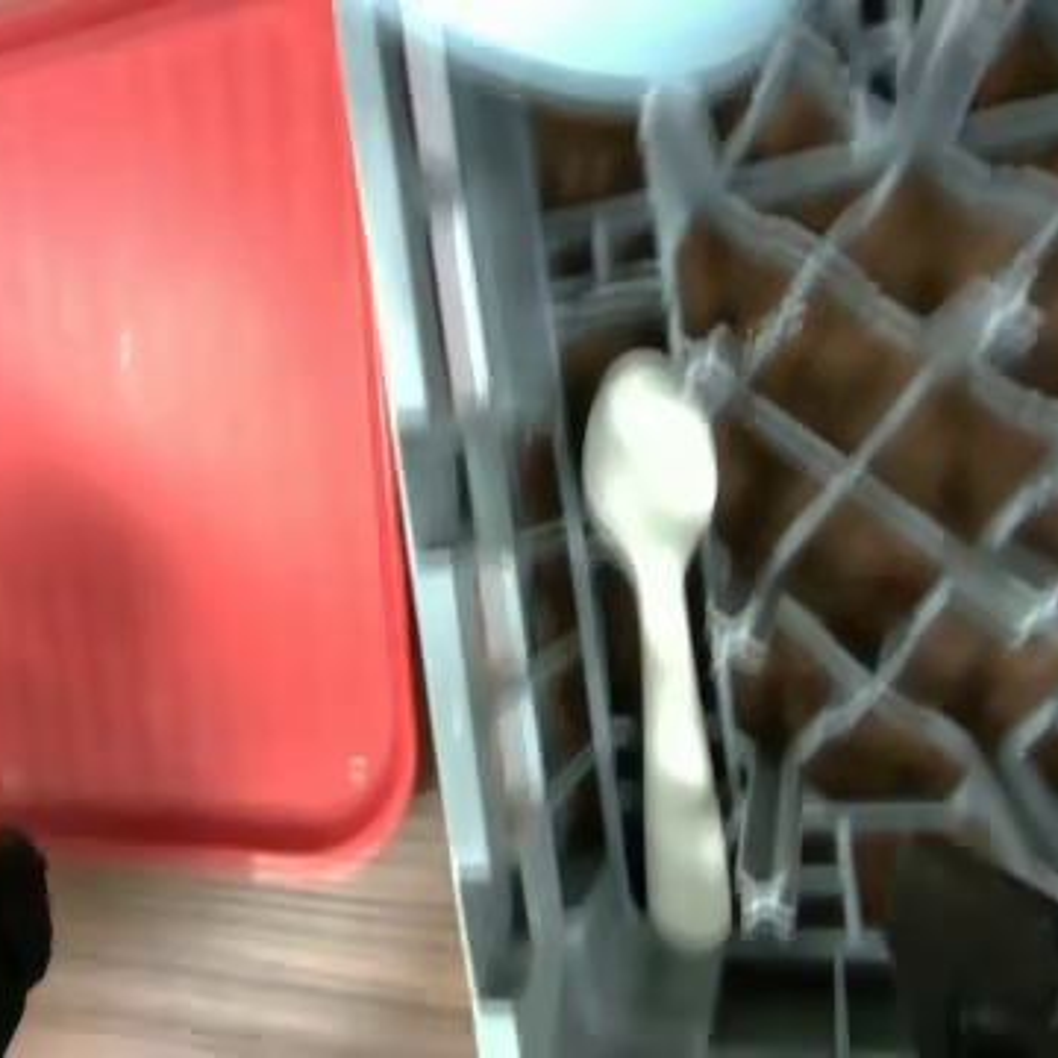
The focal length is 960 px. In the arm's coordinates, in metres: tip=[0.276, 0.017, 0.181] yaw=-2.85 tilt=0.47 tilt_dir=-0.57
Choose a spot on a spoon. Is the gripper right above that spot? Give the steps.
Spoon: at (665, 648)
Where the gripper would land: (662, 614)
Error right in the image ≈ 0.001 m
Error up in the image ≈ -0.009 m
Image right, in the arm's axes = (cos(yaw), sin(yaw)) = (cos(-2.85), sin(-2.85)) = (-0.958, -0.287)
Image up, in the arm's axes = (-sin(yaw), cos(yaw)) = (0.287, -0.958)
Move = error right * image right + error up * image up = 0.001 * (-0.958, -0.287) + (-0.009) * (0.287, -0.958) = (-0.004, 0.008) m
New position = tip + move = (0.276, 0.017) + (-0.004, 0.008) = (0.272, 0.025) m
Distance to move = sqrt((-0.004)^2 + 0.008^2) = 0.009 m
Lined up (within 0.02 m)? 0.009 < 0.02, so yes
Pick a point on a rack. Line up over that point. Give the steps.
Rack: at (944, 442)
Where the gripper would land: (662, 614)
Error right in the image ≈ 0.069 m
Error up in the image ≈ 0.046 m
Image right, in the arm's axes = (cos(yaw), sin(yaw)) = (cos(-2.85), sin(-2.85)) = (-0.958, -0.287)
Image up, in the arm's axes = (-sin(yaw), cos(yaw)) = (0.287, -0.958)
Move = error right * image right + error up * image up = 0.069 * (-0.958, -0.287) + 0.046 * (0.287, -0.958) = (-0.053, -0.064) m
New position = tip + move = (0.276, 0.017) + (-0.053, -0.064) = (0.223, -0.047) m
Distance to move = sqrt((-0.053)^2 + (-0.064)^2) = 0.083 m
Lined up already (within 0.02 m)? 0.083 >= 0.02, so no
